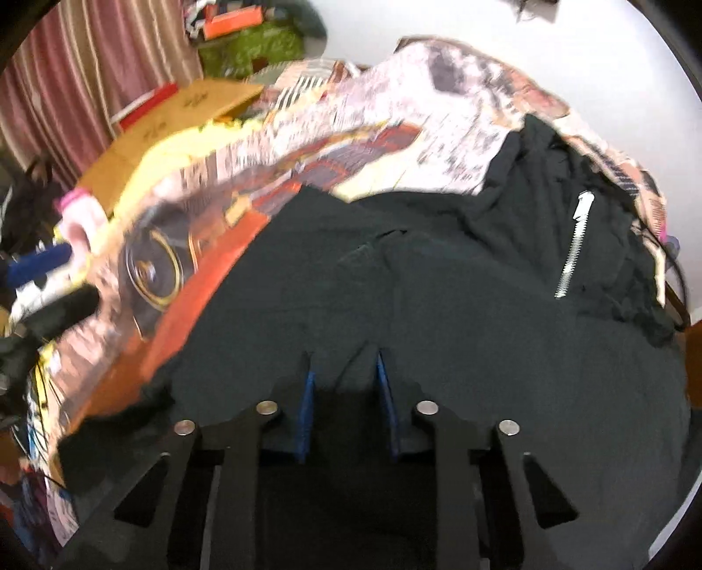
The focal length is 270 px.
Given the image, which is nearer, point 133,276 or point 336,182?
point 133,276

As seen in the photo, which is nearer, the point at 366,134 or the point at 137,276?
the point at 137,276

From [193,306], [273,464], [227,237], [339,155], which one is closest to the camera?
[273,464]

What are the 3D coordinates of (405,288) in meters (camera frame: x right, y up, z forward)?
(0.039, 0.001, 0.164)

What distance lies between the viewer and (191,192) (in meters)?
0.28

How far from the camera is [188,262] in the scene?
0.838ft

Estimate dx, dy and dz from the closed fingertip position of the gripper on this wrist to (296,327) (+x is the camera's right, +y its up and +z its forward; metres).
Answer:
(-0.030, 0.012, 0.044)

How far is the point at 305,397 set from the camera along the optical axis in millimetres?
88

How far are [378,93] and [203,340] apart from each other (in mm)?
414

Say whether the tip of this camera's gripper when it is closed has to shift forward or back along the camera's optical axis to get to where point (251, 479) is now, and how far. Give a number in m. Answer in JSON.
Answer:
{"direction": "back", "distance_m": 0.079}

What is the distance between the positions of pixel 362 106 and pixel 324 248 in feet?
0.98

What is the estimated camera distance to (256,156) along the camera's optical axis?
12.88 inches

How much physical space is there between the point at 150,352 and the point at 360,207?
243 millimetres

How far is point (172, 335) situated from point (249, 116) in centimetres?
58.0

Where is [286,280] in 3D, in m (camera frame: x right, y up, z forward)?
(-0.040, 0.007, 0.195)

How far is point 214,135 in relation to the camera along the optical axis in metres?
0.29

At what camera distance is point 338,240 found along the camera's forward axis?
0.21 metres

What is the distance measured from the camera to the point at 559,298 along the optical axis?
146 millimetres

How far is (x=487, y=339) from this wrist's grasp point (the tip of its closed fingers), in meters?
0.08

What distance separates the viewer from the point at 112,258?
0.728ft

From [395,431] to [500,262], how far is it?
159 millimetres

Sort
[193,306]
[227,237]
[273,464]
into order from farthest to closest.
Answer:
[227,237] > [193,306] > [273,464]

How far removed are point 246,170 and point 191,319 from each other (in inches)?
8.39

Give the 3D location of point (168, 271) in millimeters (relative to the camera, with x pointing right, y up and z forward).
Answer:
(-185, 20, 245)

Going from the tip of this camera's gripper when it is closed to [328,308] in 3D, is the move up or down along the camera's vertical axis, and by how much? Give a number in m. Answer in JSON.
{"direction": "up", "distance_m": 0.025}

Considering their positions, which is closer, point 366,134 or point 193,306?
point 193,306

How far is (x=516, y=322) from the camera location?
5.47 inches
